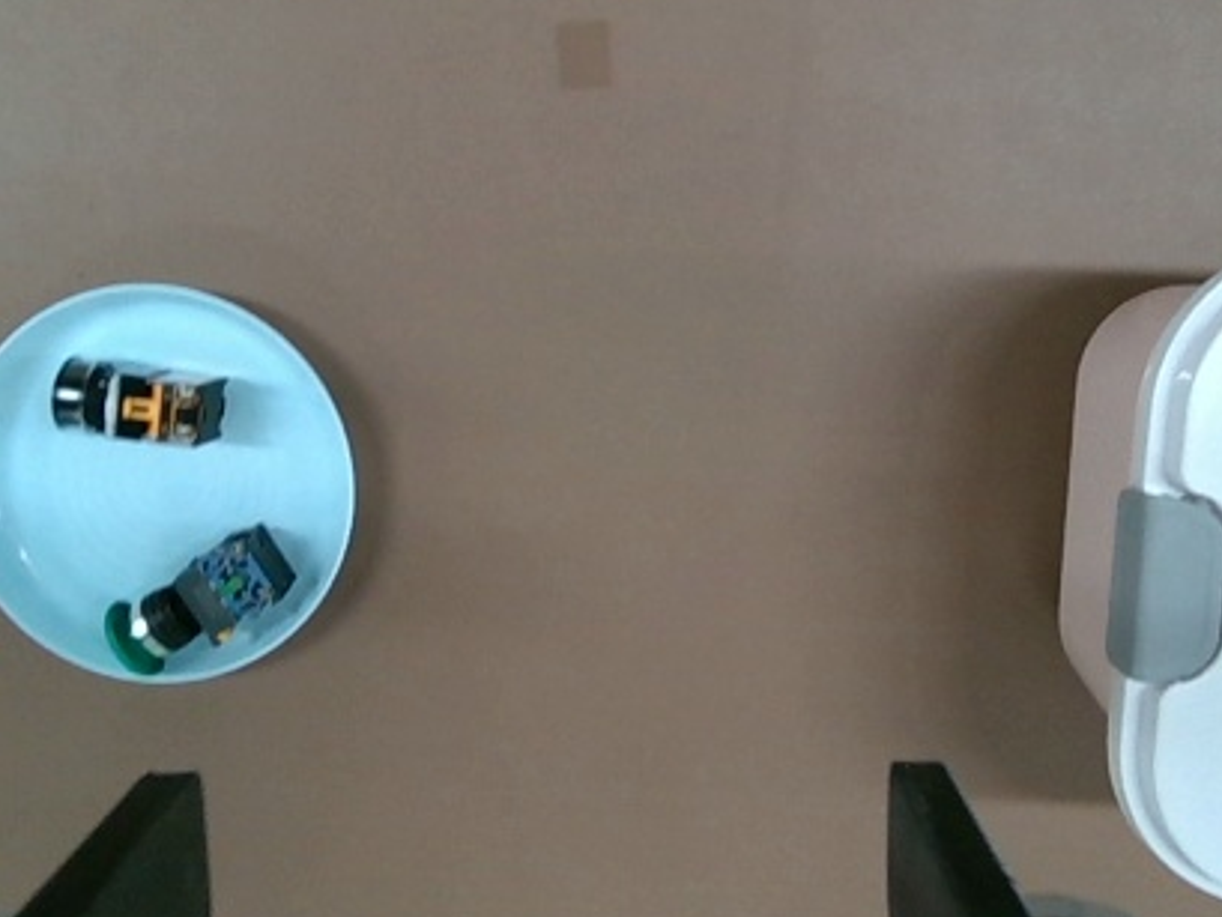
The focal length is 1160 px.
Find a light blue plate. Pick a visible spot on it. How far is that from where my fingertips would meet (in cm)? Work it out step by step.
Where the fingertips would meet: pixel (555, 788), depth ≈ 16.4 cm
Light blue plate: pixel (76, 518), depth ≈ 54.7 cm
Forward = object depth − fingertip depth = 54.7 − 16.4 = 38.3 cm
Right of the fingertips ≈ -25.2 cm
Down from the fingertips ≈ 1.7 cm
Total distance = √(forward² + right² + down²) = √(38.3² + (-25.2)² + 1.7²) = 45.9 cm
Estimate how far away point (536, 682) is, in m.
0.56
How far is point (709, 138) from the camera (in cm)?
52.6
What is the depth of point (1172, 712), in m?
0.39
